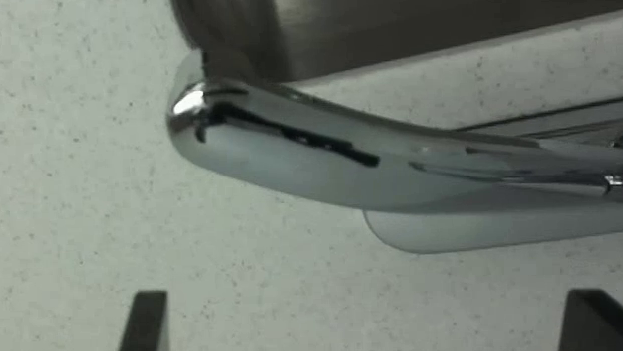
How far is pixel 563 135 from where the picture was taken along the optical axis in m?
0.324

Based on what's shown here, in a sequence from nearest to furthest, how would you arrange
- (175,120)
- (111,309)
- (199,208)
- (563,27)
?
(175,120)
(563,27)
(199,208)
(111,309)

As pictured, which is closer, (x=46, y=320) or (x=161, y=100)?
(x=161, y=100)

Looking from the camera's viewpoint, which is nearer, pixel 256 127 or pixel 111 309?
pixel 256 127

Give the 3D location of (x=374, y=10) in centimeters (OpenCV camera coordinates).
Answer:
(2.5, -6.9, 31.9)

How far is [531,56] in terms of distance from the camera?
0.321 metres

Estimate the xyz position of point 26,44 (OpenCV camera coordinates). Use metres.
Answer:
(-0.123, -0.057, 0.308)

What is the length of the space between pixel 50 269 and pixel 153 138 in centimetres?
9.8

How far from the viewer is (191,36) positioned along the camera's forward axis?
1.027 ft

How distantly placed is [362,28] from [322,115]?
147mm

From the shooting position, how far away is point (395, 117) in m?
0.332

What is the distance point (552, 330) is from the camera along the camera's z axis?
15.43 inches

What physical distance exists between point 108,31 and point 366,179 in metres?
0.160

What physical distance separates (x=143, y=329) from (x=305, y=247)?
0.766ft

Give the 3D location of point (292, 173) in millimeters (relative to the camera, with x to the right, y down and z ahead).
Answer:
(-5, -1, 190)

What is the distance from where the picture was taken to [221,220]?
35.5 cm

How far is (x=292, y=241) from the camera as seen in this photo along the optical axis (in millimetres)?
362

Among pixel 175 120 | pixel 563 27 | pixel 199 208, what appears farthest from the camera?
pixel 199 208

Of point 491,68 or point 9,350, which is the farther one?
point 9,350

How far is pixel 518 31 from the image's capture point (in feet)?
1.068

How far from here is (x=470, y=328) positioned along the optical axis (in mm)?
391

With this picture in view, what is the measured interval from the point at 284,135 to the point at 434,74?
0.515 ft
